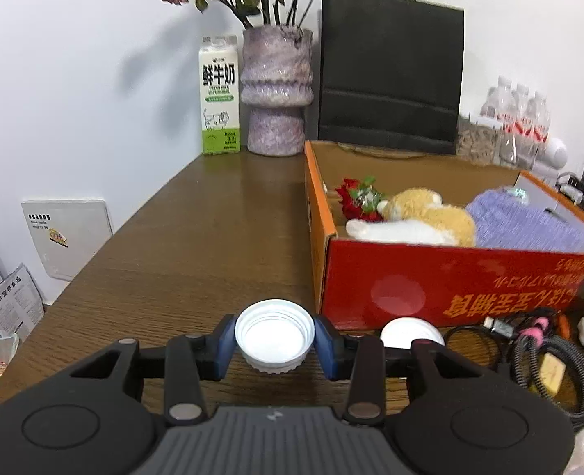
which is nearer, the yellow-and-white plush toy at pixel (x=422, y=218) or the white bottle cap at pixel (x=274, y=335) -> That would be the white bottle cap.
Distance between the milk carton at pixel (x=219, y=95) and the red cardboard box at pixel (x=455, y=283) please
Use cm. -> That's roughly 50.9 cm.
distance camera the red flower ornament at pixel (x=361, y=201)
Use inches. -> Roughly 11.7 in from the viewpoint.
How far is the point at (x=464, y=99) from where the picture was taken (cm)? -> Somewhere near 56.3 cm.
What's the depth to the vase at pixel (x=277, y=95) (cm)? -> I'd say 48.5 cm.
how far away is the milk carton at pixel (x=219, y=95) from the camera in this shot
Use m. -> Estimated at 0.515 m.
